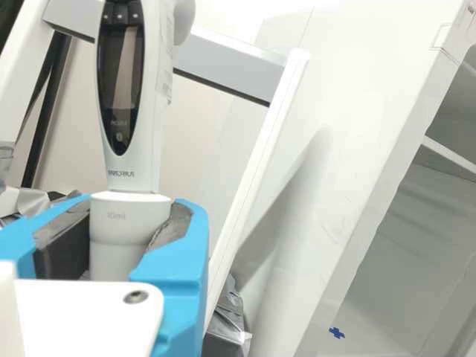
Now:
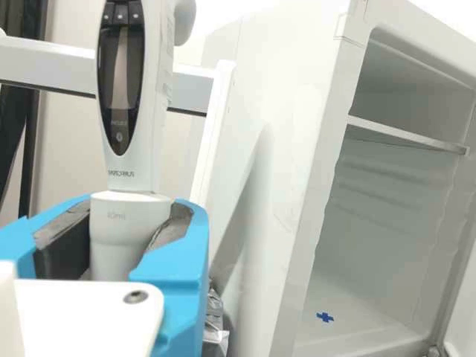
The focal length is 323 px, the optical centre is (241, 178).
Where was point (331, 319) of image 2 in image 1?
[342, 336]
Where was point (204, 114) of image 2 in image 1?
[267, 103]
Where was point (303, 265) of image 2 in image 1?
[342, 281]
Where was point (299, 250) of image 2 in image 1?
[343, 265]
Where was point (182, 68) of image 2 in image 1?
[253, 51]
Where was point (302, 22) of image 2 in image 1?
[390, 25]
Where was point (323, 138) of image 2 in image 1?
[395, 153]
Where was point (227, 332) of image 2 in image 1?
[250, 335]
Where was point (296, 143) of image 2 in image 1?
[361, 152]
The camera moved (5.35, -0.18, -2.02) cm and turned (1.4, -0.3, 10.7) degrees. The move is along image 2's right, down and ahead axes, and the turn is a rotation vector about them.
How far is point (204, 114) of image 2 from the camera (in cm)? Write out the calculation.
In image 1: (267, 103)
Lens distortion: small
With the camera's turn undone = (267, 103) rotated by (-1.4, 0.3, -10.7) degrees = (255, 108)
Parallax in x = 255 − 204 = 51 px
Pixels from centre = 255 − 241 = 14 px
Depth = (focal length × move right − pixels from centre × move ahead) / parallax = (323 × 5.35 − 14 × (-2.02)) / 51 = (1728.05 − (-28.28)) / 51 = 1756.33 / 51 = 34.4 cm
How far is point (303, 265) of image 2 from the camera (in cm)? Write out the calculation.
In image 1: (342, 281)
Lens distortion: small
With the camera's turn undone = (342, 281) rotated by (-1.4, 0.3, -10.7) degrees = (363, 269)
Parallax in x = 363 − 303 = 60 px
Pixels from centre = 363 − 241 = 122 px
Depth = (focal length × move right − pixels from centre × move ahead) / parallax = (323 × 5.35 − 122 × (-2.02)) / 60 = (1728.05 − (-246.44)) / 60 = 1974.49 / 60 = 32.9 cm
